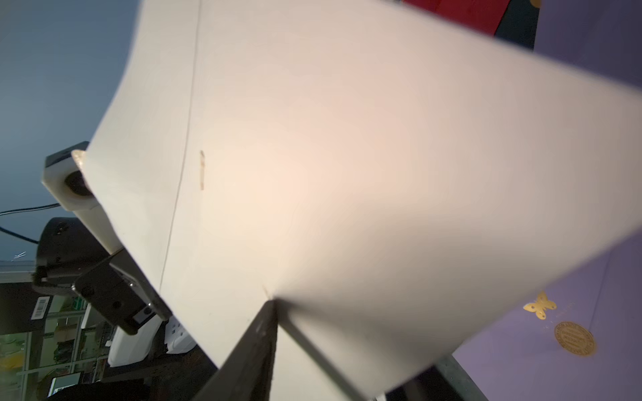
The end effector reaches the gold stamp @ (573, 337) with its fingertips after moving 231 millimetres right, 121 millimetres down and 67 millimetres forward.
